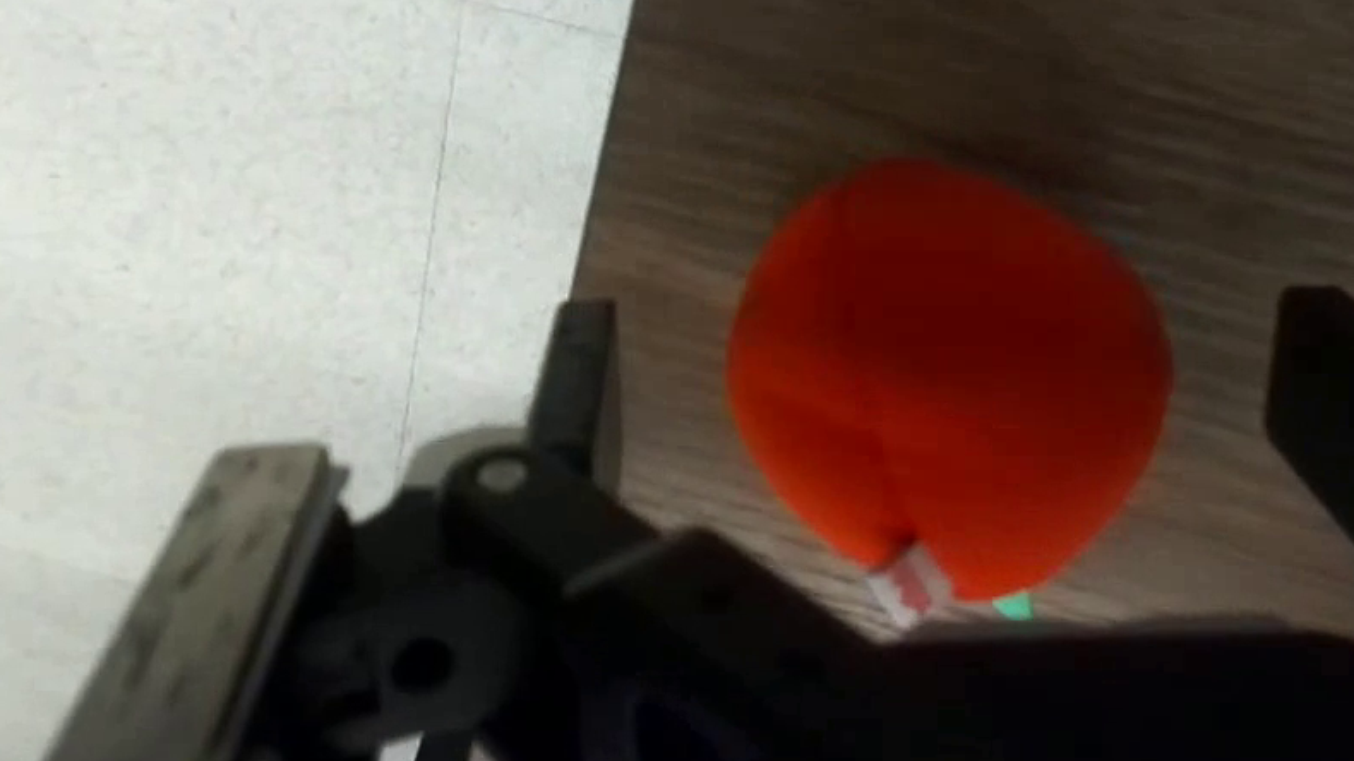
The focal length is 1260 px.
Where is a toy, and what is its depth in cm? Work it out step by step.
Position in the image: (946, 374)
Edge pixels: (788, 216), (1102, 530)
Size in the image = √((1102 − 788)² + (530 − 216)²) = 444 px
Real size ≈ 5.1 cm
Distance = focal length × real size / size in the image = 1260 × 5.1 / 444 = 14.5 cm
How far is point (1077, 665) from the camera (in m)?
0.09
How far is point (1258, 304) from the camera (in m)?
0.17
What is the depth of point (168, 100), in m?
0.88
